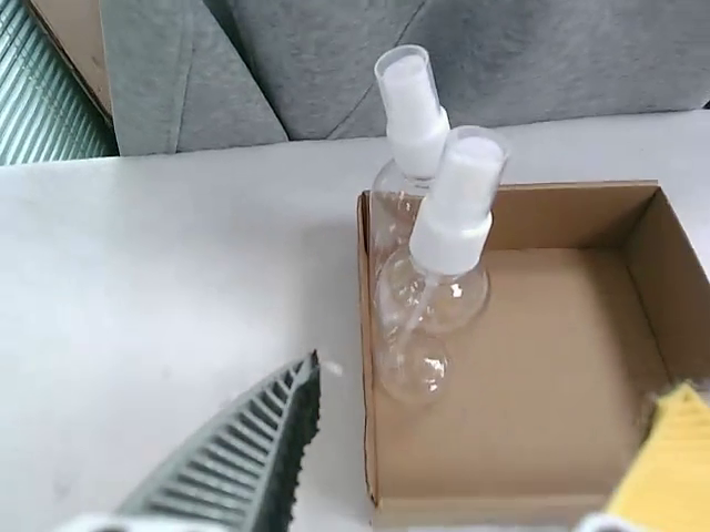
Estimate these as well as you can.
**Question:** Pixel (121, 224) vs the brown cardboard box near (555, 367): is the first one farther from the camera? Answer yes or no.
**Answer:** Yes

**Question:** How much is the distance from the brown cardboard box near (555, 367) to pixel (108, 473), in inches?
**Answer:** 9.9 in

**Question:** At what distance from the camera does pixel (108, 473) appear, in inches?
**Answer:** 10.5 in

